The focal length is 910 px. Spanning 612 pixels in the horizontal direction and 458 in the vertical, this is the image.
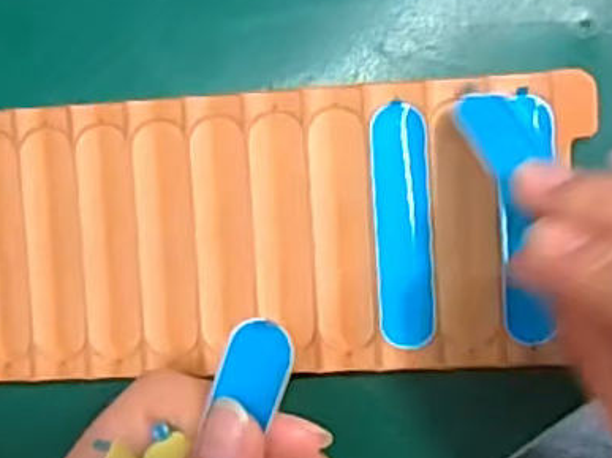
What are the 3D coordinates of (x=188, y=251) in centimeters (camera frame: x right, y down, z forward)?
(-3.2, 0.6, 24.6)

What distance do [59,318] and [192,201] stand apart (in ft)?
0.16

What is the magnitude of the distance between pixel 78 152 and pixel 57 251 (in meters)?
0.03

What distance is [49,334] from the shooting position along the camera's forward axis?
0.25 metres

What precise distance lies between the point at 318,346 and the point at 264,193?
4.3cm

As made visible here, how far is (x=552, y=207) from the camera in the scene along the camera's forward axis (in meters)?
0.19

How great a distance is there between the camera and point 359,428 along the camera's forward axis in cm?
25.7

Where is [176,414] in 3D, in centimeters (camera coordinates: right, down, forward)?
(-2.9, 4.2, 20.6)

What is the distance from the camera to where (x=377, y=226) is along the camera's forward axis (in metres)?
0.24

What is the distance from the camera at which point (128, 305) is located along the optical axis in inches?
9.77

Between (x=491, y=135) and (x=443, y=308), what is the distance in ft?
0.16

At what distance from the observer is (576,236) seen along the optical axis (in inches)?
7.12

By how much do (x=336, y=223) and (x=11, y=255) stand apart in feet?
0.30

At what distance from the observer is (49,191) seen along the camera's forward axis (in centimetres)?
24.9

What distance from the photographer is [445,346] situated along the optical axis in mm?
238

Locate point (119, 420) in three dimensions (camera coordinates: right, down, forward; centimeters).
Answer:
(-4.3, 4.4, 20.8)

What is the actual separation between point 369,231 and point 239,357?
62 mm

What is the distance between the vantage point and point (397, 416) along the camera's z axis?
0.844 ft
